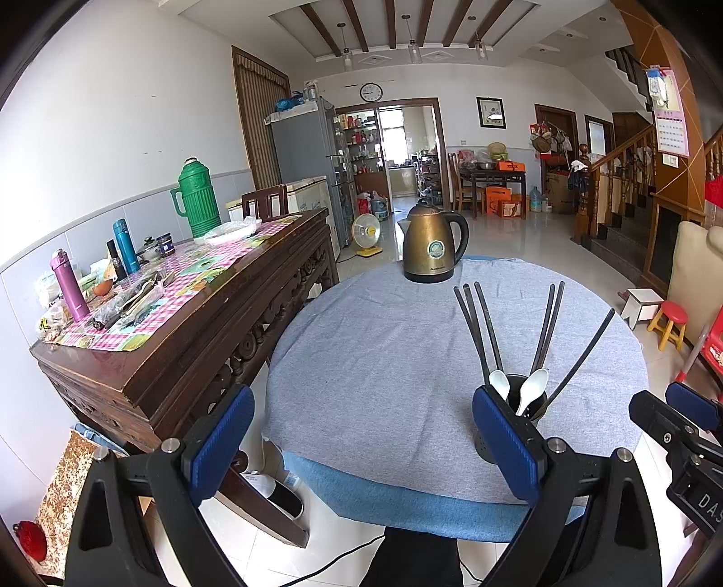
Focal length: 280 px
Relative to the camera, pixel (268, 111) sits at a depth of 245 centimeters.
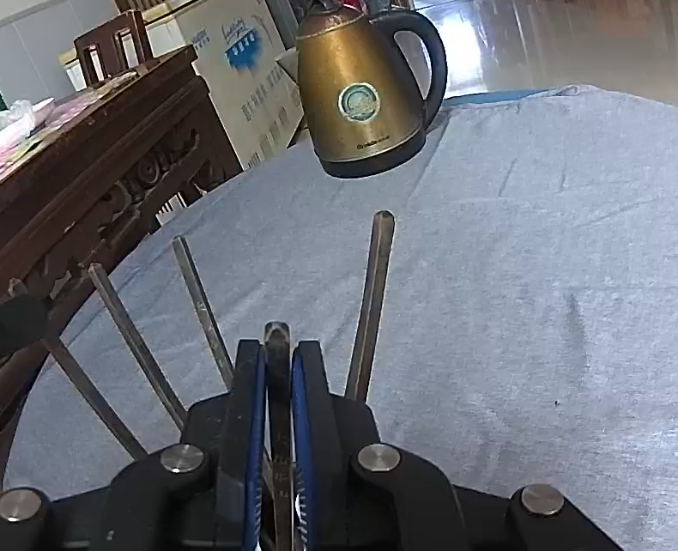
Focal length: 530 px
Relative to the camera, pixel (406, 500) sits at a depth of 7 centimeters.
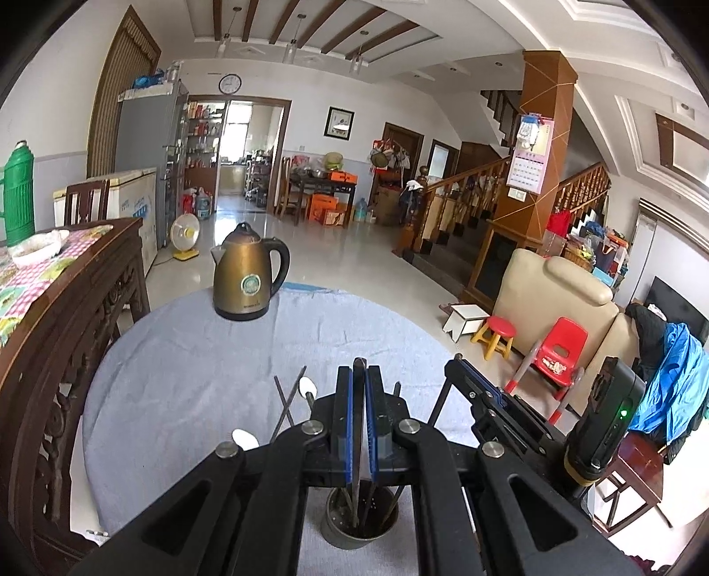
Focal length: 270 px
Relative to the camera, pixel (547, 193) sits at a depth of 170 centimeters.
